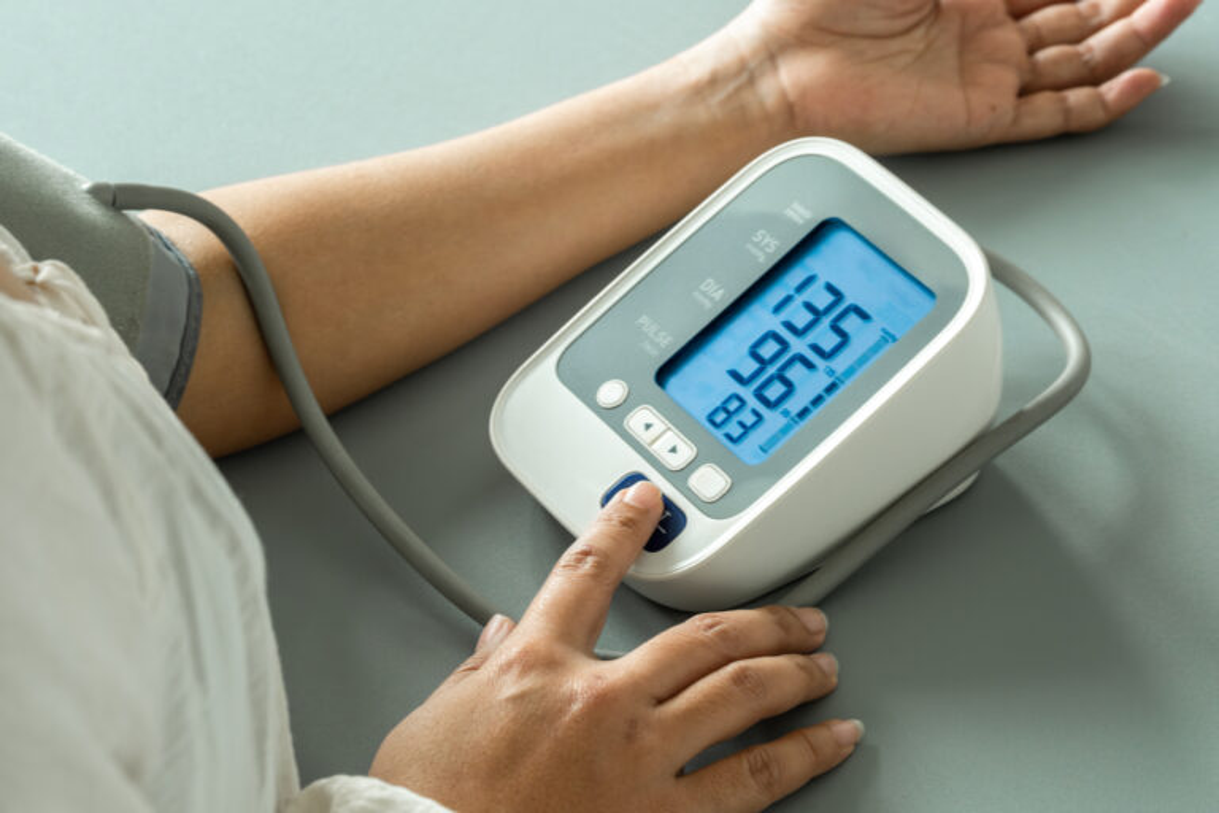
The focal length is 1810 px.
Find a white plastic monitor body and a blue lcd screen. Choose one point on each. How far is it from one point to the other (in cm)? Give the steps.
White plastic monitor body: at (824, 472), depth ~ 51.7 cm
Blue lcd screen: at (796, 340), depth ~ 54.5 cm
Gap in the image plane ~ 3.9 cm
Depth gap = 54.5 - 51.7 = 2.8 cm
Straight-line distance = sqrt(gap in the image plane**2 + depth gap**2) = sqrt(3.9**2 + 2.8**2) = 4.8 cm
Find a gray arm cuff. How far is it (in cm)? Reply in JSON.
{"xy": [169, 319], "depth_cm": 55.1}
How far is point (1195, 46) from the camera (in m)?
0.654
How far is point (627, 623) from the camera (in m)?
0.540
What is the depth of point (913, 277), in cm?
53.9
